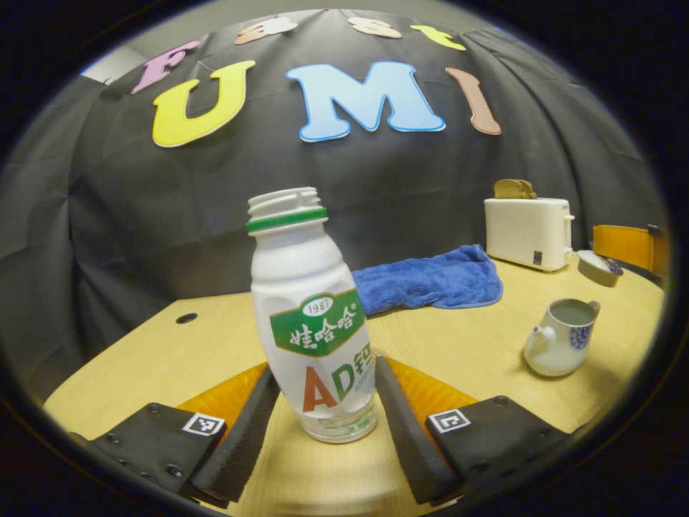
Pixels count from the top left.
State how much farther from the camera the blue towel located at 428,280 is than the spot at 428,331.
111 millimetres

State how much farther from the camera the spot at 230,240 is than the table located at 177,352.
198 millimetres

State how much farther from the camera the spot at 463,326 is than the spot at 215,378.
54 millimetres

